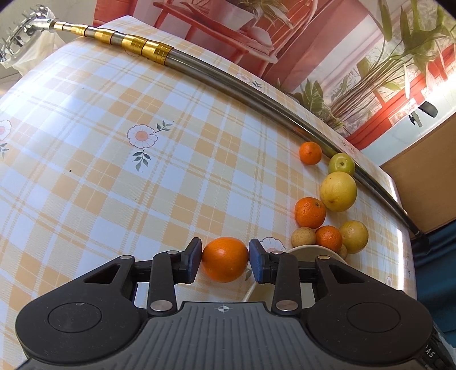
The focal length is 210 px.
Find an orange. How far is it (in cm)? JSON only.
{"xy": [225, 259], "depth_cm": 13.1}
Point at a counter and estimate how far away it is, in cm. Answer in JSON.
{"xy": [114, 171], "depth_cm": 17.0}
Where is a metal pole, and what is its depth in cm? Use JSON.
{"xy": [252, 97], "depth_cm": 28.9}
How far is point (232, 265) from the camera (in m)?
0.131
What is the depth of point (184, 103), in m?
0.246
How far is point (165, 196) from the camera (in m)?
0.183
